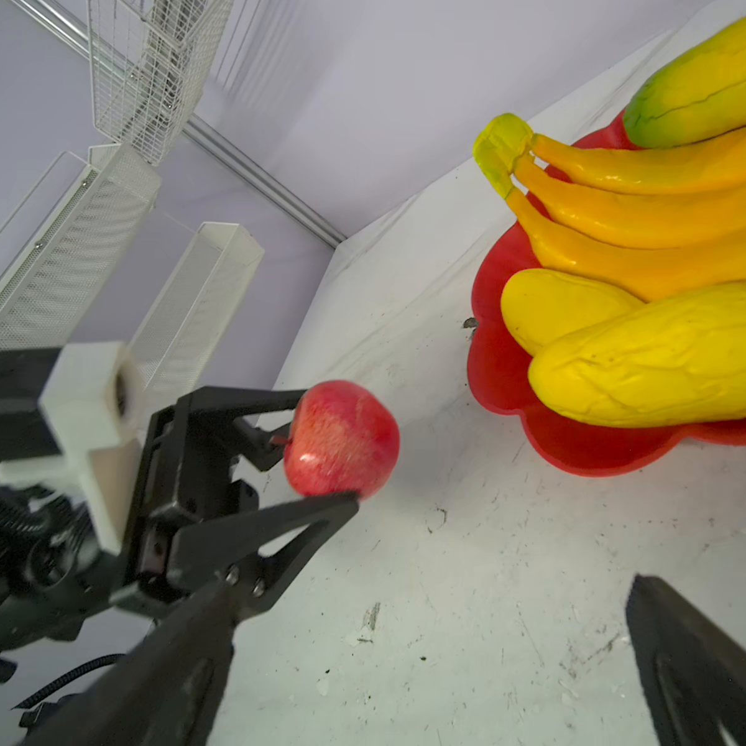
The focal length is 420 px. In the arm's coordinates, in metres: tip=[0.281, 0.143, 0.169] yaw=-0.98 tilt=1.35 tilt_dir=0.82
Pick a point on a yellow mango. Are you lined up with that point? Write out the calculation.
Yellow mango: pixel (735, 350)
Where the gripper would land if it went straight down: (692, 689)
Error right in the image ≈ 0.079 m
Error up in the image ≈ 0.075 m
Image right, in the arm's axes = (cos(yaw), sin(yaw)) = (cos(-0.98), sin(-0.98)) = (0.557, -0.830)
Image up, in the arm's axes = (-sin(yaw), cos(yaw)) = (0.830, 0.557)
Move = error right · image right + error up · image up = 0.079 · (0.557, -0.830) + 0.075 · (0.830, 0.557) = (0.106, -0.024) m
Target = tip + move = (0.281, 0.143) + (0.106, -0.024) = (0.387, 0.119) m
Length of the move = √(0.106² + (-0.024)²) = 0.109 m
Lined up (within 0.02 m)? 0.109 ≥ 0.02, so no
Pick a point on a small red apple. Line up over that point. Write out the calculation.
Small red apple: pixel (345, 439)
Where the gripper would land if it went straight down: (692, 689)
Error right in the image ≈ -0.070 m
Error up in the image ≈ 0.087 m
Image right, in the arm's axes = (cos(yaw), sin(yaw)) = (cos(-0.98), sin(-0.98)) = (0.557, -0.830)
Image up, in the arm's axes = (-sin(yaw), cos(yaw)) = (0.830, 0.557)
Move = error right · image right + error up · image up = -0.070 · (0.557, -0.830) + 0.087 · (0.830, 0.557) = (0.033, 0.107) m
Target = tip + move = (0.281, 0.143) + (0.033, 0.107) = (0.314, 0.250) m
Length of the move = √(0.033² + 0.107²) = 0.112 m
Already lined up (within 0.02 m)? 0.112 ≥ 0.02, so no
